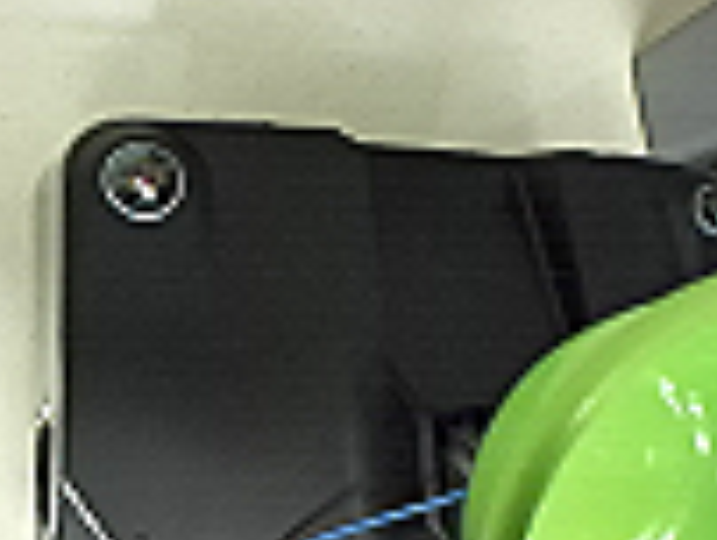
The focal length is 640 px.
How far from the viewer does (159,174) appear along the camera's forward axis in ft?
1.458

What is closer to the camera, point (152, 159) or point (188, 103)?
point (152, 159)

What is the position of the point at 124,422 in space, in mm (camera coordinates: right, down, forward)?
(-150, 98, 408)

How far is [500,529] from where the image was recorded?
0.143 metres

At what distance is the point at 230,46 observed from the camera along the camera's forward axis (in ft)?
2.603

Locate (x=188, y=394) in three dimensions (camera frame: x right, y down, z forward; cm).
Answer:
(-11.3, 8.3, 42.4)

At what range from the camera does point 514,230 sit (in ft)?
1.972

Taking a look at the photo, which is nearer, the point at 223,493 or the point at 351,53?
the point at 223,493

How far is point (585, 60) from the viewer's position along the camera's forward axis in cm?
94.5

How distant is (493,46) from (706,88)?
31.9 cm

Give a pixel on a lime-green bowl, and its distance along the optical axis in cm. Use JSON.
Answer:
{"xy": [706, 458], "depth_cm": 14.3}

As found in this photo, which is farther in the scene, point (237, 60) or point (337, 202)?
point (237, 60)

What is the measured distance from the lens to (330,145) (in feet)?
1.668

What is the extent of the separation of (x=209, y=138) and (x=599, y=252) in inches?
13.93

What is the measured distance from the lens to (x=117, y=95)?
73.8 centimetres

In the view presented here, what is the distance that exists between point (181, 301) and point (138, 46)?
0.443m

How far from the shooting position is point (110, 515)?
39.0 centimetres

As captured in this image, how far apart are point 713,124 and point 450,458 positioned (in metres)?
0.789
